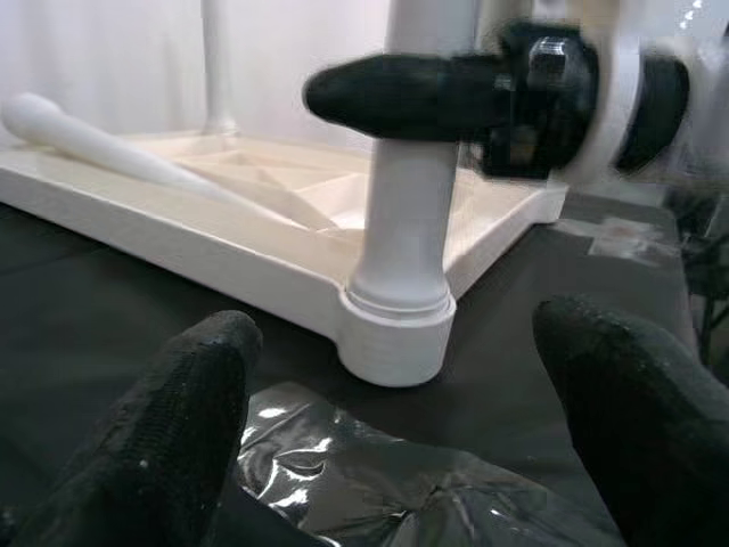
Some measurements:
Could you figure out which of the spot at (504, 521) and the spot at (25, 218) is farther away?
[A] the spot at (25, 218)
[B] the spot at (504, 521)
[A]
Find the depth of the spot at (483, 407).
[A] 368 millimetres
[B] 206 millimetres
[B]
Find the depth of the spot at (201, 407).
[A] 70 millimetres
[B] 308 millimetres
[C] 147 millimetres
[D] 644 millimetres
[A]
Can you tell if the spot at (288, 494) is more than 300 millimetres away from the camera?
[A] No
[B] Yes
[A]
